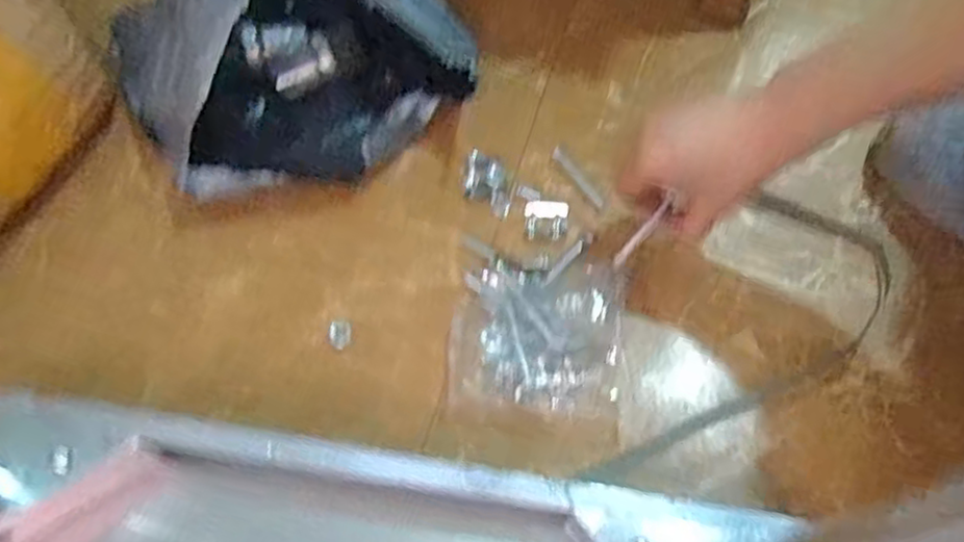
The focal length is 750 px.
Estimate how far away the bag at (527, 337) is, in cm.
47.2
